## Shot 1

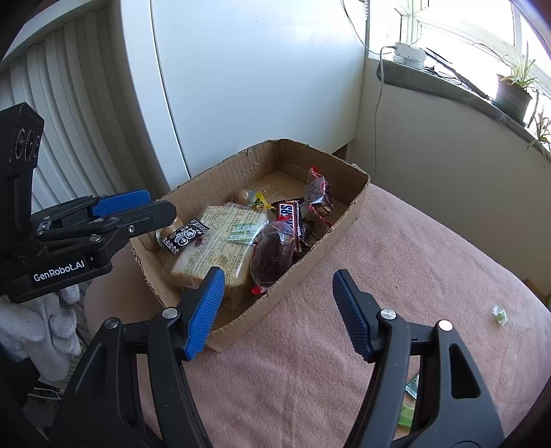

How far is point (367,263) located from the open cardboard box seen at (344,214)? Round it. 8 cm
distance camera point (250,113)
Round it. 34 cm
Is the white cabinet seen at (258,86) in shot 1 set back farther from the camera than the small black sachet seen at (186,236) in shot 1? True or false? true
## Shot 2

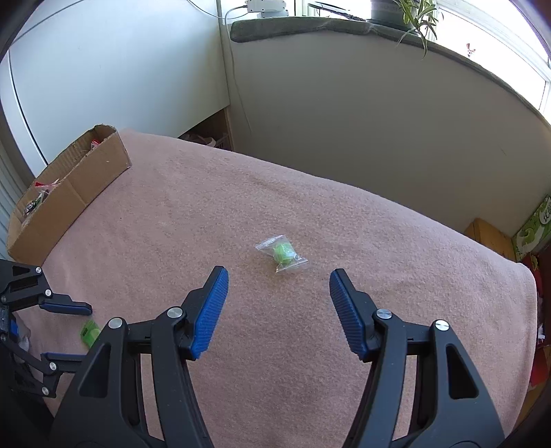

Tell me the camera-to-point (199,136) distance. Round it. 77 cm
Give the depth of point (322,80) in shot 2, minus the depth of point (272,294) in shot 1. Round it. 32 cm
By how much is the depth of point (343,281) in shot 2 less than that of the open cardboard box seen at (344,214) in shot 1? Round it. 10 cm
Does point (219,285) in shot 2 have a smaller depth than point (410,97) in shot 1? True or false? true
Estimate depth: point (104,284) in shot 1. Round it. 20 cm
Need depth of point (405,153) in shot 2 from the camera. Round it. 49 cm
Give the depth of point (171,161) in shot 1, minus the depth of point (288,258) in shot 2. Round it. 12 cm
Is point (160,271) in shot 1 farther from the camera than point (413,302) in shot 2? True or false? true
